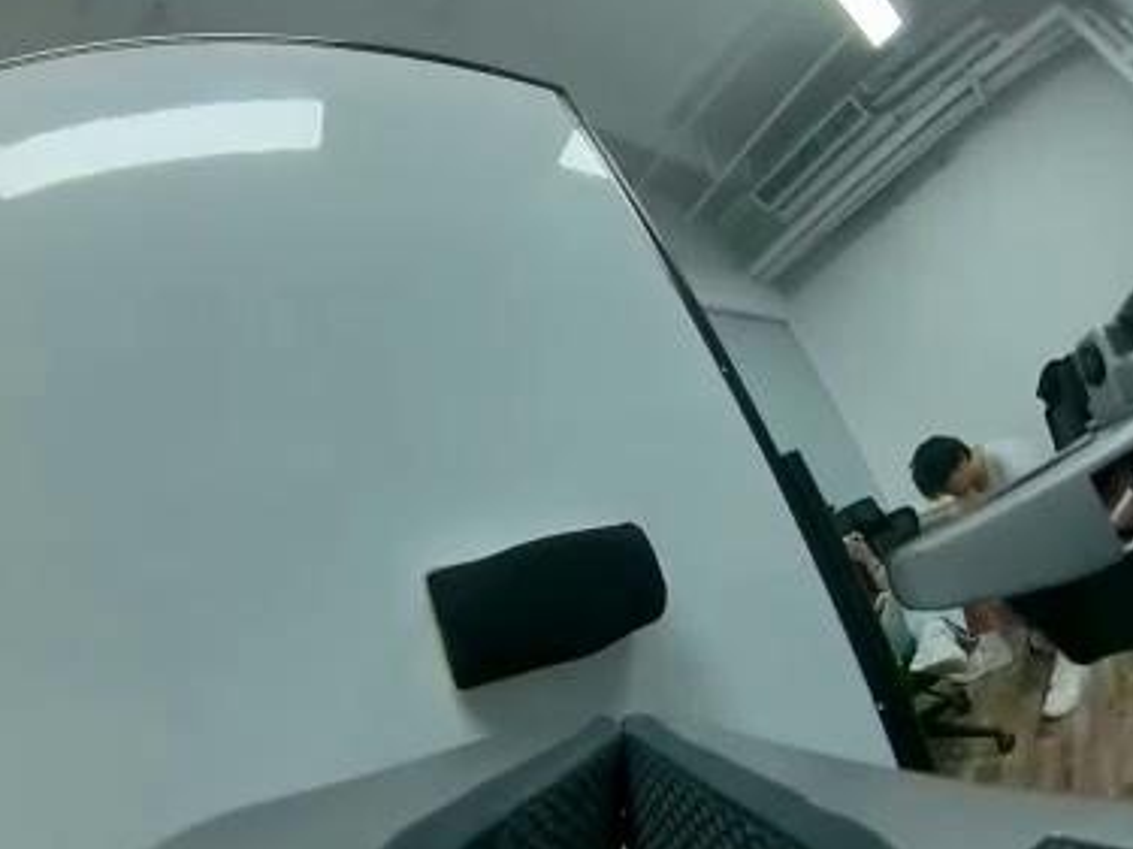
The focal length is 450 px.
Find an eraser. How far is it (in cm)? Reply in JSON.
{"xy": [545, 602], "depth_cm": 18.8}
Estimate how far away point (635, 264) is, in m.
0.388
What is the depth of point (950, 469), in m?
1.601
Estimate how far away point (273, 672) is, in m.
0.149
